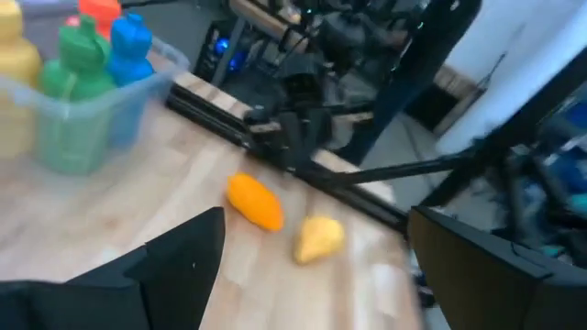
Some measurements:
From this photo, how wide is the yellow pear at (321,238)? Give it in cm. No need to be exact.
Probably around 7 cm.
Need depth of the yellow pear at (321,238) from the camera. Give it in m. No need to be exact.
Around 0.48 m.
